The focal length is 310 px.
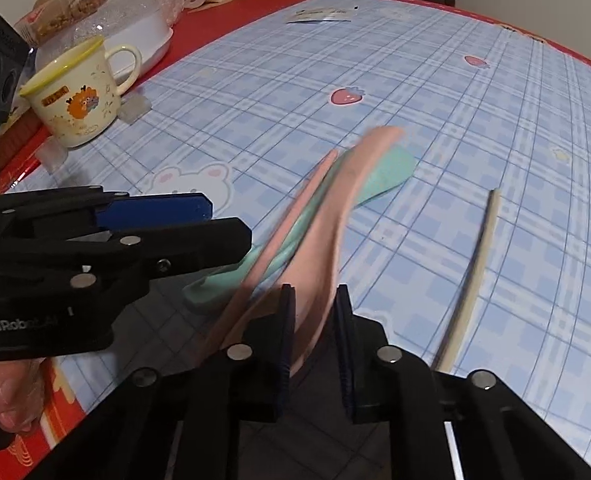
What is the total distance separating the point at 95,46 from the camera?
0.20 metres

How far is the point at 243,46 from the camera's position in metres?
0.32

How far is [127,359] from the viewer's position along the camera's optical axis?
0.13 m

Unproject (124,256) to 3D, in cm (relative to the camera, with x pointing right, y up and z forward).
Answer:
(-5.0, -0.6, 8.2)

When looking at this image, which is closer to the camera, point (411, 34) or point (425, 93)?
point (425, 93)

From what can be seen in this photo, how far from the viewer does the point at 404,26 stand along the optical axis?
306mm

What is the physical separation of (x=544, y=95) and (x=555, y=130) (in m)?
0.06

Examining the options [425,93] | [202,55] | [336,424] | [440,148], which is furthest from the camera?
[202,55]

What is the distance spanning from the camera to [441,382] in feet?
0.24

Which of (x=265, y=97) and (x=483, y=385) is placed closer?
(x=483, y=385)

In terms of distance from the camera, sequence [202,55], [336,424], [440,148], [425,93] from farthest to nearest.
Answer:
[202,55] → [425,93] → [440,148] → [336,424]

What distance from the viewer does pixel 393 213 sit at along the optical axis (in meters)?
0.15

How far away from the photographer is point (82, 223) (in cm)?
12.3

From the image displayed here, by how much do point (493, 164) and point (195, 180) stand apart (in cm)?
19.2

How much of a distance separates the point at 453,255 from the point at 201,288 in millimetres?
122

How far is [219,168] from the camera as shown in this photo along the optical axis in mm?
195

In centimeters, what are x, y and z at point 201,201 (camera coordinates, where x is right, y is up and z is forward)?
(-4.8, 1.9, 15.4)

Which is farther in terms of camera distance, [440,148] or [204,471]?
[440,148]

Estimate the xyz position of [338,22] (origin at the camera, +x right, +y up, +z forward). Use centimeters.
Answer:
(5.2, 27.8, 32.9)

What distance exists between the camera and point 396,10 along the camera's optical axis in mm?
348

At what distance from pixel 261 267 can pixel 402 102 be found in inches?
6.41

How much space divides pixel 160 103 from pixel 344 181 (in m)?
0.22
